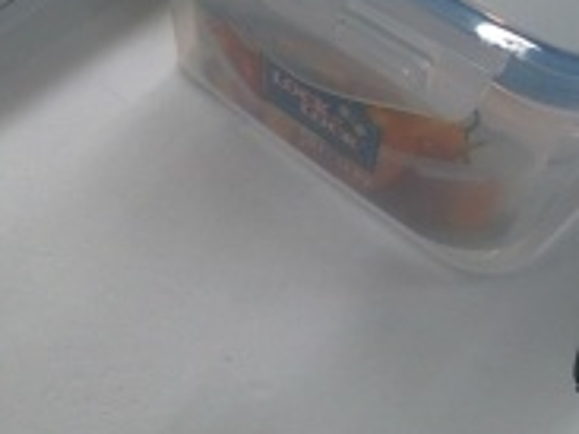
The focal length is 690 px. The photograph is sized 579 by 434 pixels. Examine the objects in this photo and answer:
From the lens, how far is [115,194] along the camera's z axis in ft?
0.573

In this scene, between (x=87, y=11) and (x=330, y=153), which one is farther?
(x=87, y=11)

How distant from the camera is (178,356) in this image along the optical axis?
5.89 inches

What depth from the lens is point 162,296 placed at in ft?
0.519

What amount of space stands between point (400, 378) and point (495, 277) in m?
0.036

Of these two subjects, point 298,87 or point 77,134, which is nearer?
point 298,87

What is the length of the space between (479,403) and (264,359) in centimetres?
4.6

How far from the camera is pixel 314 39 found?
0.493 feet

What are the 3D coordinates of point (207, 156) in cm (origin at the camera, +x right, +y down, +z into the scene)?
(-2.2, -1.6, 18.3)

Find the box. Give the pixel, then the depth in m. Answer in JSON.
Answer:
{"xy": [491, 64], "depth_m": 0.116}

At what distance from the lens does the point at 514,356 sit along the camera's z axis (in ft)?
0.508

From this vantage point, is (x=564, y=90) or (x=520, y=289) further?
(x=520, y=289)

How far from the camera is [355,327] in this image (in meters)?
0.156

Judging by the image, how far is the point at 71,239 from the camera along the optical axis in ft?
0.544

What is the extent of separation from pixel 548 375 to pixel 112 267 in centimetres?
10.1

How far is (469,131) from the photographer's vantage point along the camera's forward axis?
0.140 m

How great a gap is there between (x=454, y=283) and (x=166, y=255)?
0.224ft

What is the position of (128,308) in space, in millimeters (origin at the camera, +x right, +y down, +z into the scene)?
(-38, 21, 155)
